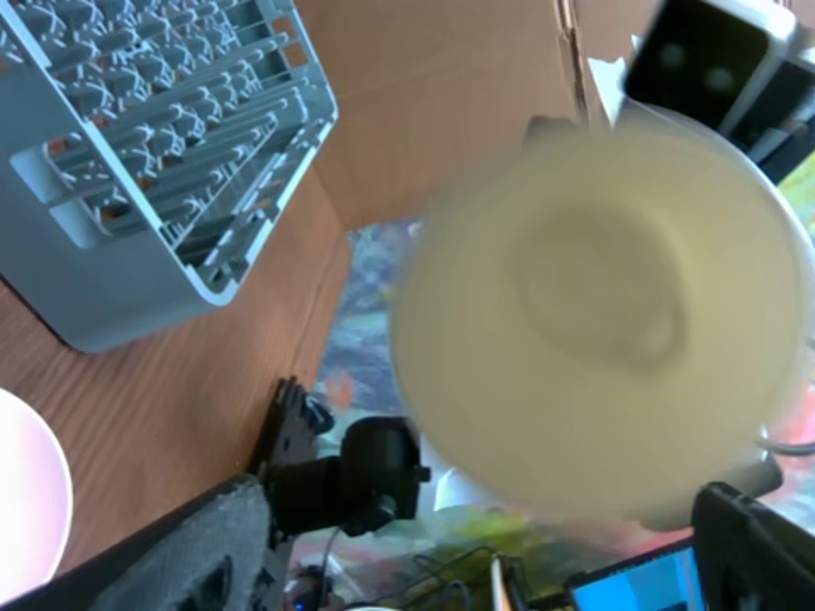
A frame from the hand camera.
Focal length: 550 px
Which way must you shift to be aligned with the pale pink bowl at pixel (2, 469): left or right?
Left, judging by the image.

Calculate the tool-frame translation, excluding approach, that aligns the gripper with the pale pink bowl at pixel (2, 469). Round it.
Move 24 cm left and 12 cm down.

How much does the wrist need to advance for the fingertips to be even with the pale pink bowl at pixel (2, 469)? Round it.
14 cm from the fingertips.

